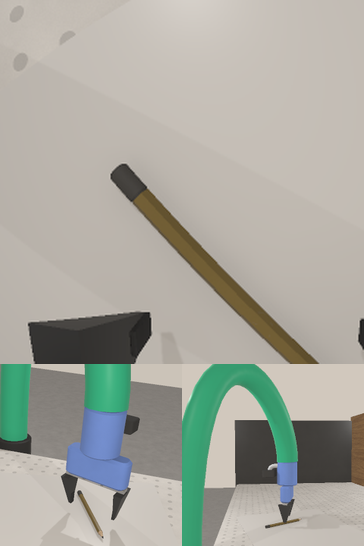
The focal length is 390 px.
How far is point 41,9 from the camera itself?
0.17m

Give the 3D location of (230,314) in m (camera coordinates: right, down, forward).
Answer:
(0.019, 0.055, 0.153)

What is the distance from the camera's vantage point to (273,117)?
14.8 centimetres

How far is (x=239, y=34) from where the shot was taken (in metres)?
0.15

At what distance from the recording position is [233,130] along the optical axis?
0.497 ft

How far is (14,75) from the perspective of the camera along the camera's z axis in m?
0.18

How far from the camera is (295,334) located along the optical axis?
5.77 inches

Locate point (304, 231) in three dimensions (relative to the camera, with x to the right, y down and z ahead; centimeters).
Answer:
(4.8, 2.0, 14.6)

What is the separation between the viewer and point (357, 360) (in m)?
0.14

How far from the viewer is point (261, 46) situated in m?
0.15

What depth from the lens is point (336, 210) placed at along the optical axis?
14.3 centimetres
